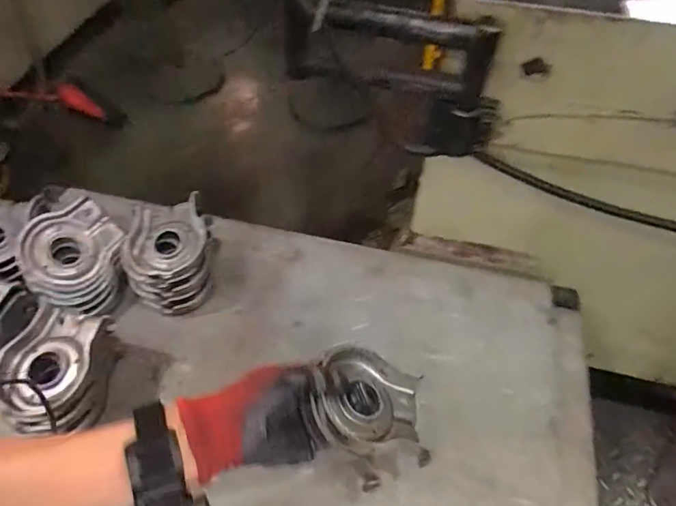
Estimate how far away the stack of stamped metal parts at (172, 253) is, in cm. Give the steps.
Edge pixels: (191, 192), (190, 311)
Actual span ≈ 17.2 cm
Apparent span = sqrt((191 - 190)^2 + (311 - 192)^2) = 119 px
Focal length ≈ 450 px
Depth = focal length * actual span / apparent span = 450 * 17.2 / 119 = 65.0 cm
